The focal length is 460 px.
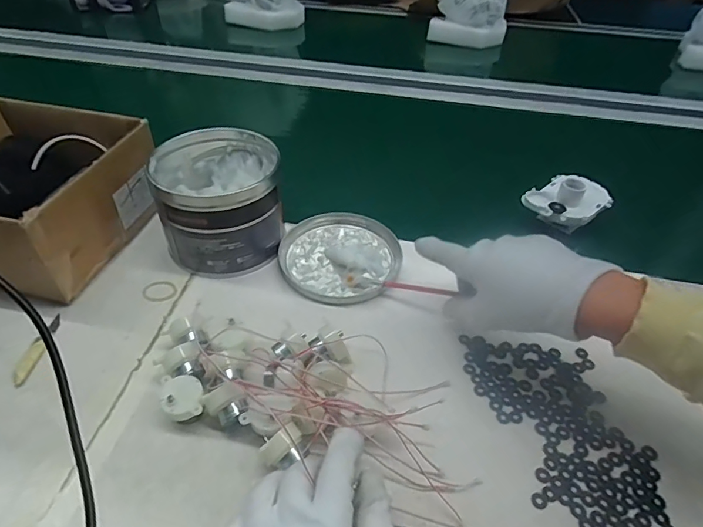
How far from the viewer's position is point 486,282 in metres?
0.37

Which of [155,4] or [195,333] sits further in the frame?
[155,4]

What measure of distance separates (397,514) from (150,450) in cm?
18.6

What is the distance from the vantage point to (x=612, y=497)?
33.3 centimetres

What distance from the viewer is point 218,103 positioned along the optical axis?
1.69 meters

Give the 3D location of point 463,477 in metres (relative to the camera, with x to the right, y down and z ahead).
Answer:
(0.080, 0.154, 0.336)

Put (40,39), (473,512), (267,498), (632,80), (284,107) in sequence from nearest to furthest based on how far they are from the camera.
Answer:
(267,498)
(473,512)
(40,39)
(632,80)
(284,107)

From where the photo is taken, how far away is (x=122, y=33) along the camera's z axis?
3.687 feet

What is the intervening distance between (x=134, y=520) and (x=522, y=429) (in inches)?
11.42

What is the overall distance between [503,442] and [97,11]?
1.27m

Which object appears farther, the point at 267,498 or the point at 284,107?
the point at 284,107

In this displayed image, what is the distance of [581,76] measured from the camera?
1230mm

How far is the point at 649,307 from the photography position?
0.990ft

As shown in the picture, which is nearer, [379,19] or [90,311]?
[90,311]

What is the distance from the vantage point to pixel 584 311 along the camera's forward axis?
0.32m

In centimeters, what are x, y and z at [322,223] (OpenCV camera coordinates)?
(-3.5, -4.6, 53.6)

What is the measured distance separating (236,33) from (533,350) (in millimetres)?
1020

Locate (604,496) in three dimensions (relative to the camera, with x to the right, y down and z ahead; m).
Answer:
(0.178, 0.164, 0.333)

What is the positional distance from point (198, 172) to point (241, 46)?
2.446ft

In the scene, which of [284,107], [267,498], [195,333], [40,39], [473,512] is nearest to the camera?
[267,498]

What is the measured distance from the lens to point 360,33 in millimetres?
1209

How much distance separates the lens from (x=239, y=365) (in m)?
0.38

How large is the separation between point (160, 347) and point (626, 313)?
1.198 feet
